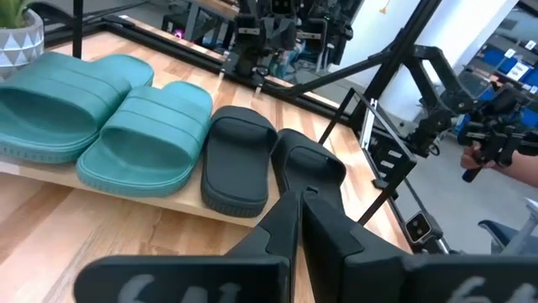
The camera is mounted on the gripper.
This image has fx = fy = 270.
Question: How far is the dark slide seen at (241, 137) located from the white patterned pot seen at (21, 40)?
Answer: ~261 mm

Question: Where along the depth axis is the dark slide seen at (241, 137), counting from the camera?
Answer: Estimated at 375 mm.

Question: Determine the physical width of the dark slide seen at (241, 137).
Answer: Best guess: 82 mm.

